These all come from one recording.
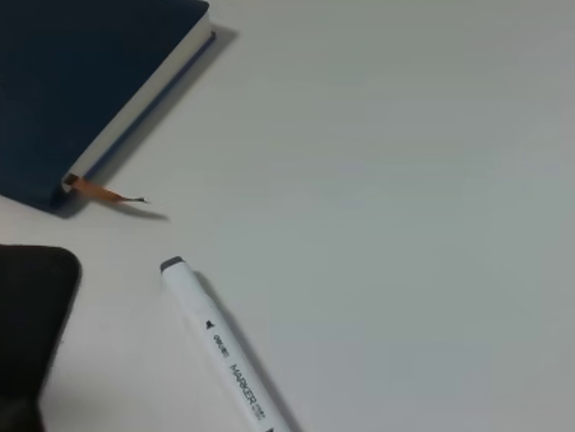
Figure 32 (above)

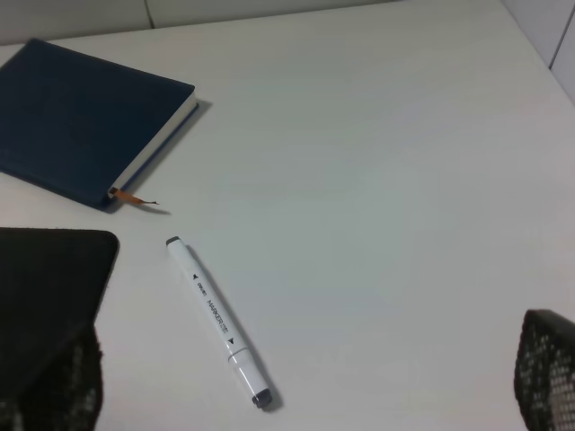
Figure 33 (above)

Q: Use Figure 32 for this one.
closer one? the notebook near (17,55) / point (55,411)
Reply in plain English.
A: Point (55,411) is closest.
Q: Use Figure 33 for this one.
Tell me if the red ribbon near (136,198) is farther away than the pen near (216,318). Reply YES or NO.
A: YES
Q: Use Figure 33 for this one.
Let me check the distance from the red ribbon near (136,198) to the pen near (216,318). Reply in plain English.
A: My estimate is 0.142 m.
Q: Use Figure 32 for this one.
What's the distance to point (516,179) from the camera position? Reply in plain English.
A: That's 0.470 m.
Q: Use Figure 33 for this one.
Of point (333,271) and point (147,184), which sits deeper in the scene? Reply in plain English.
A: My answer is point (147,184).
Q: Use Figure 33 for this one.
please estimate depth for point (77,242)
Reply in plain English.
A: Around 0.455 m.
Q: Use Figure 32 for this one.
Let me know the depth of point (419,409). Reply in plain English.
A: I'd estimate 0.394 m.
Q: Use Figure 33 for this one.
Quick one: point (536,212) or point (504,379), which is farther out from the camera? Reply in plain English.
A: The farther one is point (536,212).
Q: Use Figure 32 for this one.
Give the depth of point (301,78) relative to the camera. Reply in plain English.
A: 0.536 m or so.
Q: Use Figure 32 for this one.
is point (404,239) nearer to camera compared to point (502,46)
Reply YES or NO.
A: YES
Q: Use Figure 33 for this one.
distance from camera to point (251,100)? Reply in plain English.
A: Somewhere near 0.563 m.
